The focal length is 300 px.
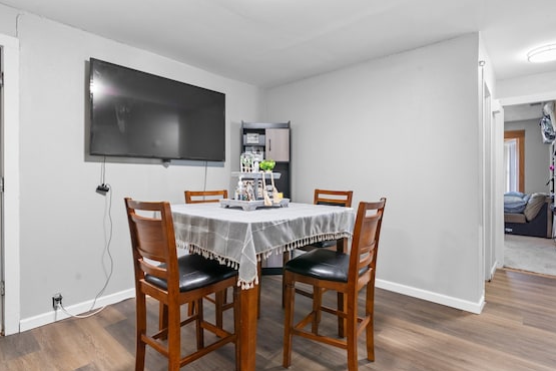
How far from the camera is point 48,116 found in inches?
95.9

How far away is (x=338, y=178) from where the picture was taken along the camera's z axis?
11.5 ft

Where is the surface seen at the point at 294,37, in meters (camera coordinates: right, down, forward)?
(0.15, -1.34, 2.72)

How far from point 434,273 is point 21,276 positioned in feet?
11.2

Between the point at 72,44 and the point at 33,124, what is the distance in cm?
74

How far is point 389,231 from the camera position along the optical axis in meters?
3.12

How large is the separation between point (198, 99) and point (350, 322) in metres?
2.74

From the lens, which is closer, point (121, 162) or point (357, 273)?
point (357, 273)

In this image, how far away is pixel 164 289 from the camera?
1.51 m

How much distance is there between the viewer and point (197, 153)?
11.1 ft

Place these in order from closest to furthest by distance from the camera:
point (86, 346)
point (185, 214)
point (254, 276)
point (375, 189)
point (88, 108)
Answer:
point (254, 276)
point (185, 214)
point (86, 346)
point (88, 108)
point (375, 189)

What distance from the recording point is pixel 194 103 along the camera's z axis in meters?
3.33

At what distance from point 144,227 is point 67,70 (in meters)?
1.87

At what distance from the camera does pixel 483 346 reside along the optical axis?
2.03m

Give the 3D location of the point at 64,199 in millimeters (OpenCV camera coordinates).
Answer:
(-1739, 108, 2531)

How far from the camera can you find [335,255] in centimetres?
196

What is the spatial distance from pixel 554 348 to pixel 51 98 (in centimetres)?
409

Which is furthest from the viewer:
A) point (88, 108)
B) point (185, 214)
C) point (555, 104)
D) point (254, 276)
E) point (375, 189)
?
point (555, 104)

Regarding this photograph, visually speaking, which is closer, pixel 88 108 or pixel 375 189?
pixel 88 108

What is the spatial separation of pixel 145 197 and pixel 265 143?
1540 millimetres

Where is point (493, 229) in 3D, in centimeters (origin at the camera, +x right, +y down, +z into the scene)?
(262, 53, 360)

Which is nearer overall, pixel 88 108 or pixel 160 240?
pixel 160 240

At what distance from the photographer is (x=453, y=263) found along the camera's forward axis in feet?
8.87
